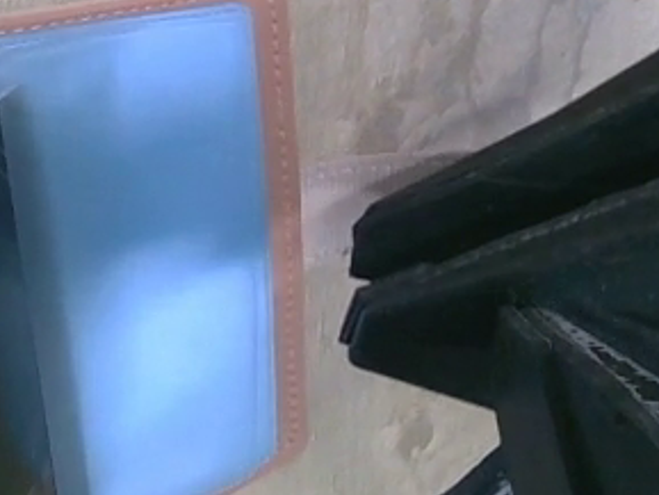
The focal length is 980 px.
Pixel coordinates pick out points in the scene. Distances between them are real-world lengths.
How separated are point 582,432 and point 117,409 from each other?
0.309 feet

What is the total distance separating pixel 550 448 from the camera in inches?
4.99

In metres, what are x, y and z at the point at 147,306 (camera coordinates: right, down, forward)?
(-0.033, 0.010, 0.178)

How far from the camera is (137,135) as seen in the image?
0.168 metres

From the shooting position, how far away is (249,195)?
0.192 meters

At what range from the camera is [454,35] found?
22.5 centimetres

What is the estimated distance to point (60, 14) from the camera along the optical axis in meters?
0.157

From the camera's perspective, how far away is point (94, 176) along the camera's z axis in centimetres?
16.3

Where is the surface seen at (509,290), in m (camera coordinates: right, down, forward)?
(0.027, 0.006, 0.151)

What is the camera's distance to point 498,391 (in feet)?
0.518

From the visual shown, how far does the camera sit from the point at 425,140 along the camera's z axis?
0.227m

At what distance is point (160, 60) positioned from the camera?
0.169m

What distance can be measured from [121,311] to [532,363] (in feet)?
0.247

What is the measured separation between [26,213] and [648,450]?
3.95 inches

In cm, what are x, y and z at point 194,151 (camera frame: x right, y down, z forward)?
(-2.5, -1.8, 17.9)

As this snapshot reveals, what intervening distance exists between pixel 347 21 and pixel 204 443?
3.56 inches

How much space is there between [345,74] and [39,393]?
90 mm

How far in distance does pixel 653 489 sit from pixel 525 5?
170mm
